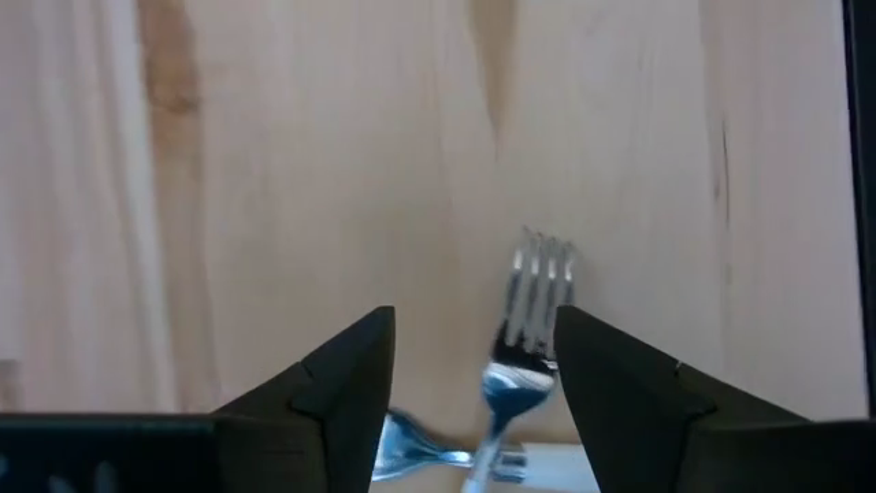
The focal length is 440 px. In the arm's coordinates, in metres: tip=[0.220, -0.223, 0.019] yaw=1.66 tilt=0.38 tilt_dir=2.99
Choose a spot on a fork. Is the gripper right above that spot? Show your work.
Fork: at (518, 378)
Spot straight below the gripper: (465, 313)
Error right in the image ≈ 0.013 m
Error up in the image ≈ -0.017 m
Image right, in the arm's axes = (cos(yaw), sin(yaw)) = (cos(1.66), sin(1.66)) = (-0.089, 0.996)
Image up, in the arm's axes = (-sin(yaw), cos(yaw)) = (-0.996, -0.089)
Move = error right · image right + error up · image up = 0.013 · (-0.089, 0.996) + (-0.017) · (-0.996, -0.089) = (0.016, 0.014) m
Goal = tip + move = (0.220, -0.223) + (0.016, 0.014) = (0.236, -0.209) m
Distance to move = √(0.016² + 0.014²) = 0.021 m
Lined up (within 0.02 m)? 0.021 ≥ 0.02, so no
